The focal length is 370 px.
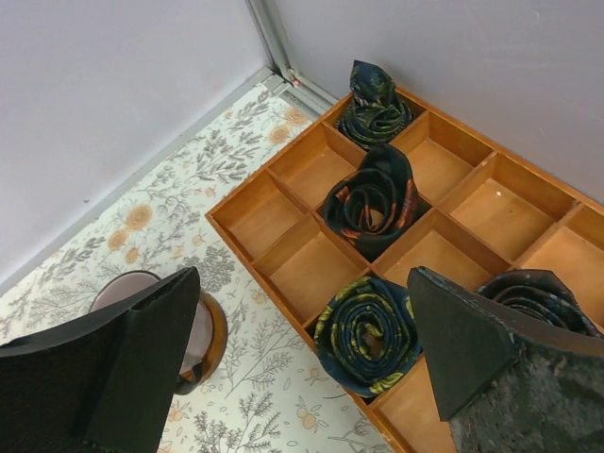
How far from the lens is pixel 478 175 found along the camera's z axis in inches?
14.20

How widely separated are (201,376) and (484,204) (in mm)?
336

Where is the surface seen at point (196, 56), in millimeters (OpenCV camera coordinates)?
(-150, -241, 505)

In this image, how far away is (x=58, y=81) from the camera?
0.418 metres

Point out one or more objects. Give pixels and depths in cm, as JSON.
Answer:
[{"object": "wooden compartment box", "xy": [311, 269], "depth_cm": 39.7}, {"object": "purple-grey cup", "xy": [127, 286], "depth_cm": 35.0}]

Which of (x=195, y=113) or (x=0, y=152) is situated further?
(x=195, y=113)

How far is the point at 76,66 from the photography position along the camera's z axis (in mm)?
420

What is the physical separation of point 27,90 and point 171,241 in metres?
0.226

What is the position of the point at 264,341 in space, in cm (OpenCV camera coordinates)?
(-4.2, 11.4, 38.0)

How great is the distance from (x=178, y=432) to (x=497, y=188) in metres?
0.405

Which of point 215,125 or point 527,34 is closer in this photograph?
point 527,34

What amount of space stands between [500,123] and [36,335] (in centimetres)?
36.2

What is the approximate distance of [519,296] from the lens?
0.912 feet

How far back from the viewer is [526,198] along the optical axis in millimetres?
361

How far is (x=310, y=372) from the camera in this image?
1.166 ft

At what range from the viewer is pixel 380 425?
28.4 cm

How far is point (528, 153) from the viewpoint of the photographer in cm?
32.9
